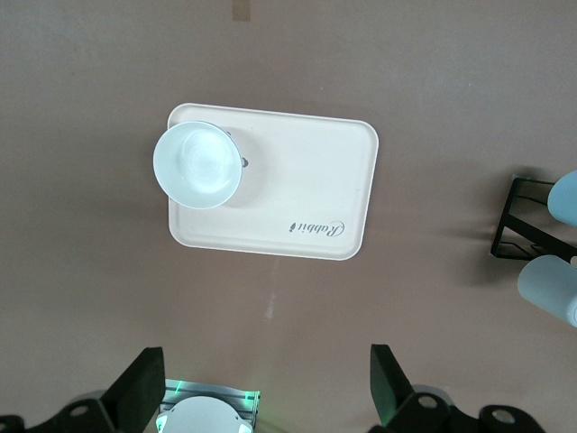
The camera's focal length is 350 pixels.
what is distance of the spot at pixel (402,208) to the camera Approximately 21.7 inches.
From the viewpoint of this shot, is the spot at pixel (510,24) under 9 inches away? No.
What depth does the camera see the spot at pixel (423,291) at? Approximately 23.5 inches.
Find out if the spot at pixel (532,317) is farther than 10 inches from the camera Yes.
